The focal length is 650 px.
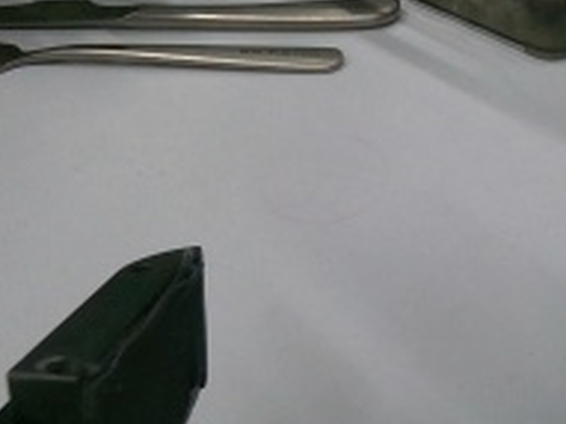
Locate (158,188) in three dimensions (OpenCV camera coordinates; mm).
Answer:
(-38, -7, 208)

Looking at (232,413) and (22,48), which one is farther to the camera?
(22,48)

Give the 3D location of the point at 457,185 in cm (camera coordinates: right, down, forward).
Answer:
(5.2, -0.8, 18.5)

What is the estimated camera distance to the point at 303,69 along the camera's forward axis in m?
0.237

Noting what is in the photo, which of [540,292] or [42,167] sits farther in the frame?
[42,167]

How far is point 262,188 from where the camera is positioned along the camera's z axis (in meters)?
0.199

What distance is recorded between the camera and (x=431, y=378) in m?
0.144

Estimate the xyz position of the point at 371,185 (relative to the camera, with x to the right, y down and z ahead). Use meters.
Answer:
(0.027, -0.008, 0.191)

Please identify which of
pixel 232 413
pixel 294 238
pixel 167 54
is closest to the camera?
pixel 232 413

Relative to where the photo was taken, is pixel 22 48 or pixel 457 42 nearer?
pixel 457 42

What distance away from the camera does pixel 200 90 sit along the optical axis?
241mm

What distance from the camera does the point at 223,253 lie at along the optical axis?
184 mm

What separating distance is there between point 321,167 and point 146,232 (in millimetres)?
55

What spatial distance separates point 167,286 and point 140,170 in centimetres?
13.7

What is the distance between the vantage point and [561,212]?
170 millimetres

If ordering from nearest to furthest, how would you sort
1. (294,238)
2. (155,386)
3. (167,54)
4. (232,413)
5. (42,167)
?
(155,386) → (232,413) → (294,238) → (42,167) → (167,54)

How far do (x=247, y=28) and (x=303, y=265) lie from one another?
0.412 feet

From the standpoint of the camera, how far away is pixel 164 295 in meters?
0.082

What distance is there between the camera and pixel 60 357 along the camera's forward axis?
68 millimetres

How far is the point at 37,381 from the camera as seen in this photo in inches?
2.56

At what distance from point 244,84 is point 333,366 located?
12.3cm

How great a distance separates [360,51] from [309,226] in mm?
88
